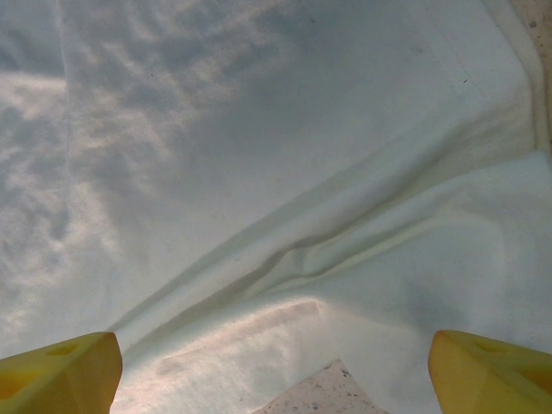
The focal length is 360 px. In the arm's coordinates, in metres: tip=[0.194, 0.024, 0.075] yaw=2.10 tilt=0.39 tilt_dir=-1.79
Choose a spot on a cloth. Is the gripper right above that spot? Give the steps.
Cloth: at (268, 187)
Spot straight below the gripper: (316, 268)
Error right in the picture: about -0.021 m
Error up in the picture: about 0.035 m
Picture right, in the arm's axes = (cos(yaw), sin(yaw)) = (cos(2.10), sin(2.10)) = (-0.505, 0.863)
Picture up, in the arm's axes = (-sin(yaw), cos(yaw)) = (-0.863, -0.505)
Move = error right * picture right + error up * picture up = -0.021 * (-0.505, 0.863) + 0.035 * (-0.863, -0.505) = (-0.020, -0.036) m
New position = tip + move = (0.194, 0.024) + (-0.020, -0.036) = (0.174, -0.012) m
Distance to move = sqrt((-0.020)^2 + (-0.036)^2) = 0.041 m
Lined up (within 0.02 m)? 0.041 >= 0.02, so no
